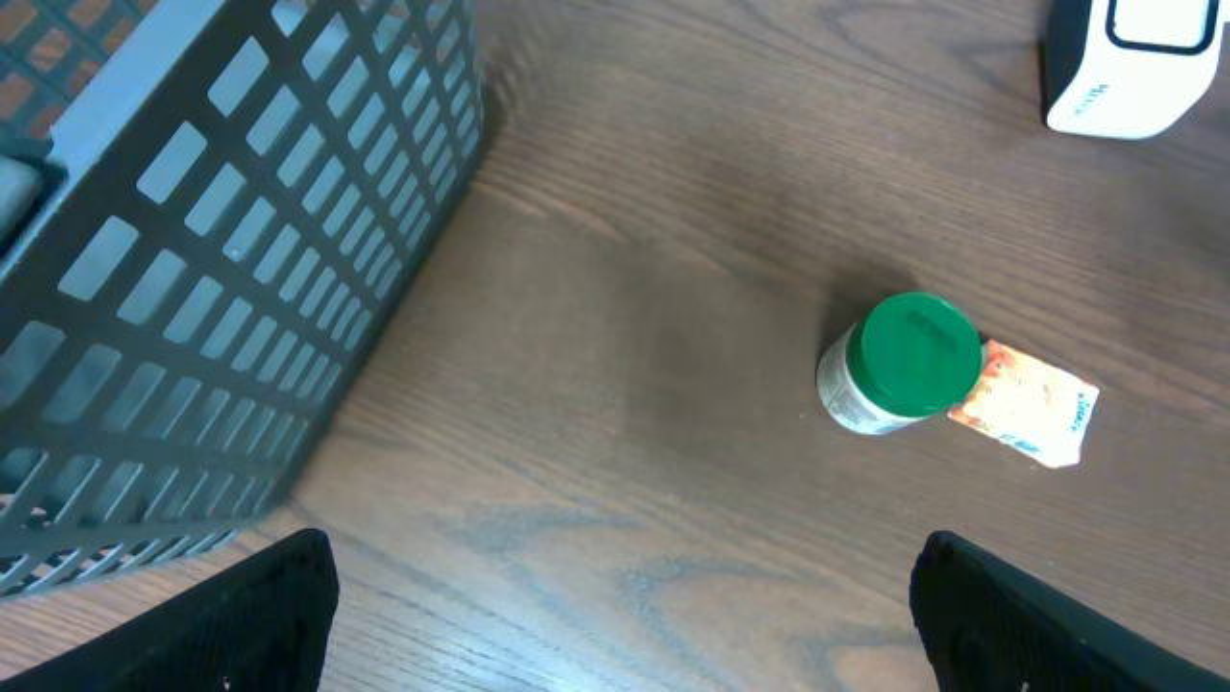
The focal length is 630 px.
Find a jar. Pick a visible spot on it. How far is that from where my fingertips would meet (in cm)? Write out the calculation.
Where the fingertips would meet: at (614, 567), depth ~ 9.5 cm
Jar: at (898, 371), depth ~ 33.0 cm
Ahead = object depth - fingertip depth = 33.0 - 9.5 = 23.5 cm
Right of the fingertips ~ 14.8 cm
Down from the fingertips ~ -2.0 cm
Distance = sqrt(ahead**2 + right**2 + down**2) = sqrt(23.5**2 + 14.8**2 + (-2.0)**2) = 27.8 cm
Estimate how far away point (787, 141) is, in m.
0.468
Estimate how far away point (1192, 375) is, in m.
0.418
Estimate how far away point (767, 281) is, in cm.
43.4
